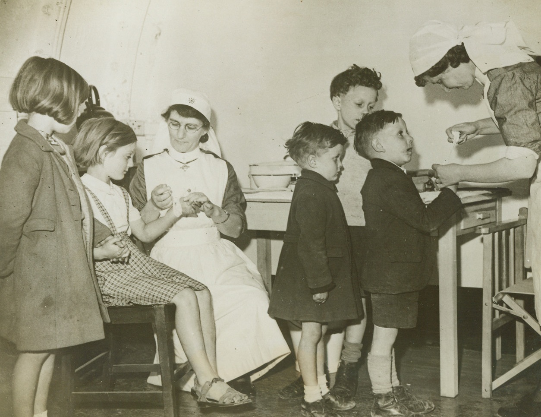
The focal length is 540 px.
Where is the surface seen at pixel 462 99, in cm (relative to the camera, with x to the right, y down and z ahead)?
(92, -52, 257)

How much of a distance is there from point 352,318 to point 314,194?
0.47m

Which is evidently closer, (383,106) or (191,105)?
(191,105)

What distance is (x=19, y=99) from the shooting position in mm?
1788

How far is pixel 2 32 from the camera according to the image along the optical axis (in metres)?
2.00

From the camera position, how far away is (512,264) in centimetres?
235

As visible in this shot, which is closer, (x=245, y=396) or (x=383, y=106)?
(x=245, y=396)

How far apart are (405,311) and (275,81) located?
4.67 ft

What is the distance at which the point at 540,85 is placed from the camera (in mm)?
1735

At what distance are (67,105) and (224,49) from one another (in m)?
1.02

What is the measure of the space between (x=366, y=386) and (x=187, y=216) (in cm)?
102

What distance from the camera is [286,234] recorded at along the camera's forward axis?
200cm

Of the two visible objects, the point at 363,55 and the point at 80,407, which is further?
the point at 363,55

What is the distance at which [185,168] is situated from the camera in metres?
2.23

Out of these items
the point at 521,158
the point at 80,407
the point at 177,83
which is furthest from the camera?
the point at 177,83

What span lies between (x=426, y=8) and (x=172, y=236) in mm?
1546

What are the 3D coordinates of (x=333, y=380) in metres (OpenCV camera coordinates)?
(0.26, 0.71, 2.23)

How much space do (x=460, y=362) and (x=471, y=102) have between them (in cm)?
121

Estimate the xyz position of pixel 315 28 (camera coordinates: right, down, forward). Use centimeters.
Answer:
(23, -90, 269)

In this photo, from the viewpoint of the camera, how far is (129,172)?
233cm

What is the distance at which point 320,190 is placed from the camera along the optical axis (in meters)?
1.96

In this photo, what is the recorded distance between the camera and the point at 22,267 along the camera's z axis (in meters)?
1.71

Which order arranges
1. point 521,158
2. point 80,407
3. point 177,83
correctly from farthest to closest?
1. point 177,83
2. point 80,407
3. point 521,158
